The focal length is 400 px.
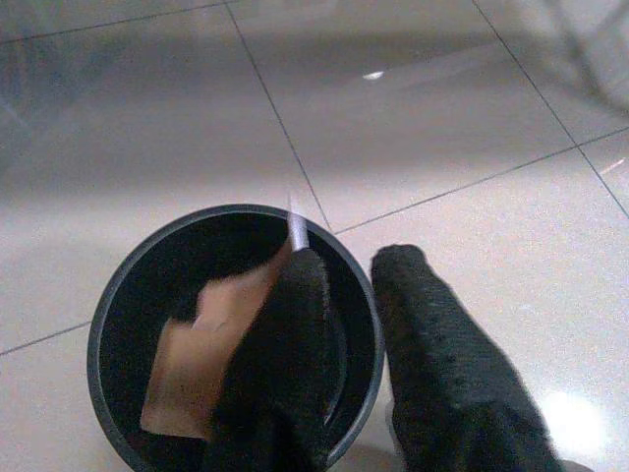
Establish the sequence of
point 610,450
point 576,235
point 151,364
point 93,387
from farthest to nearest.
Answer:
point 576,235 > point 610,450 > point 151,364 > point 93,387

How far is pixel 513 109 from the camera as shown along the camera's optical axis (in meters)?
0.815

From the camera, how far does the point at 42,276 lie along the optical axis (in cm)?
56.6

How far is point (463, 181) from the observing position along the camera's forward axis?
734 millimetres

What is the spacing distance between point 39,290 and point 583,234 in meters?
0.899

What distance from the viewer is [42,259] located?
0.575m

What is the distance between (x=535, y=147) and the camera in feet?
2.586

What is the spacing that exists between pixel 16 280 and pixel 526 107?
954 mm

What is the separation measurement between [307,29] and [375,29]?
14.8 centimetres

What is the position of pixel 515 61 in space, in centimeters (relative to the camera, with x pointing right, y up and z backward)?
(43.3, 37.5, -86.2)

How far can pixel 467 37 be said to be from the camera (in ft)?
2.847

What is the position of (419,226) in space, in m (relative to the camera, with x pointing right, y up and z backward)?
(0.176, 0.012, -0.687)

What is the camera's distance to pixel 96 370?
32.8cm

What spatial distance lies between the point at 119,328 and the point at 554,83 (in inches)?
37.24

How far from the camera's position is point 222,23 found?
79.1cm

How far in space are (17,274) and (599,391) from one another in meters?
0.885

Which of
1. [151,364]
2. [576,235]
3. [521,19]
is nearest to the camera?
[151,364]

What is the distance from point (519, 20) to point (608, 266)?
0.587 meters

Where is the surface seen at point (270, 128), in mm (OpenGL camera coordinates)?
(-82, 189, -715)

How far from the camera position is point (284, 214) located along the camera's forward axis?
1.266ft

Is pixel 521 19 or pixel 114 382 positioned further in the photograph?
pixel 521 19

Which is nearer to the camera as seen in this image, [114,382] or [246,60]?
[114,382]
